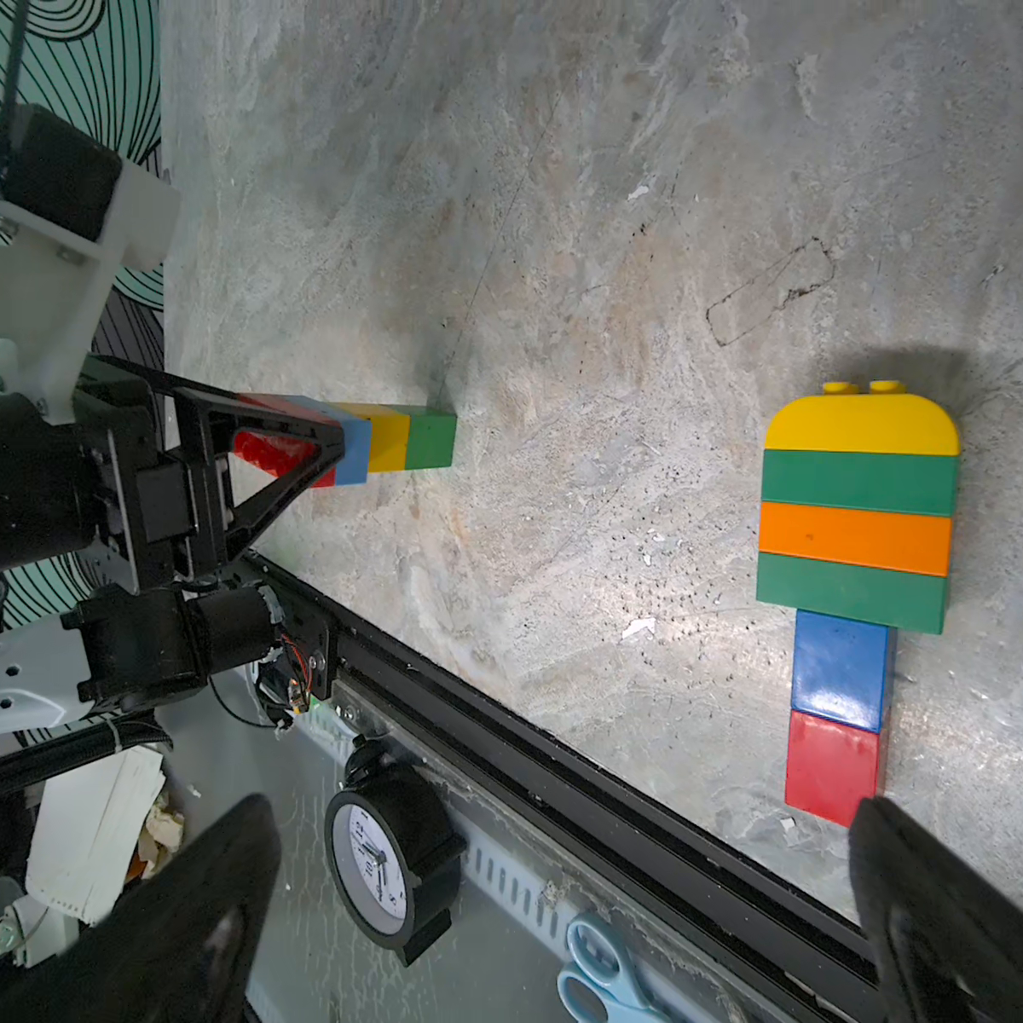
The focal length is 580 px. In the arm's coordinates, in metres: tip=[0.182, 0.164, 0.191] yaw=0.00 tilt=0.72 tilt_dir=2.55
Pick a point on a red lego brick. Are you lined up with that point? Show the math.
Red lego brick: at (834, 754)
Spot straight below the gripper: (803, 616)
Offset right in the picture ≈ 0.013 m
Offset up in the picture ≈ -0.049 m
Picture right, in the arm's axes = (cos(yaw), sin(yaw)) = (cos(0.00), sin(0.00)) = (1.000, 0.000)
Picture up, in the arm's axes = (-sin(yaw), cos(yaw)) = (0.000, 1.000)
Move = offset right × picture right + offset up × picture up = 0.013 × (1.000, 0.000) + (-0.049) × (0.000, 1.000) = (0.013, -0.049) m
New position = tip + move = (0.182, 0.164) + (0.013, -0.049) = (0.195, 0.115) m
Length of the move = √(0.013² + (-0.049)²) = 0.051 m
Lined up (within 0.02 m)? 0.051 ≥ 0.02, so no
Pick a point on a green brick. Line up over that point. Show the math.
Green brick: at (868, 594)
Spot straight below the gripper: (803, 616)
Offset right in the picture ≈ 0.022 m
Offset up in the picture ≈ 0.011 m
Picture right, in the arm's axes = (cos(yaw), sin(yaw)) = (cos(0.00), sin(0.00)) = (1.000, 0.000)
Picture up, in the arm's axes = (-sin(yaw), cos(yaw)) = (0.000, 1.000)
Move = offset right × picture right + offset up × picture up = 0.022 × (1.000, 0.000) + 0.011 × (0.000, 1.000) = (0.022, 0.011) m
New position = tip + move = (0.182, 0.164) + (0.022, 0.011) = (0.204, 0.175) m
Length of the move = √(0.022² + 0.011²) = 0.025 m
Lined up before the move (within 0.02 m)? 0.025 ≥ 0.02, so no
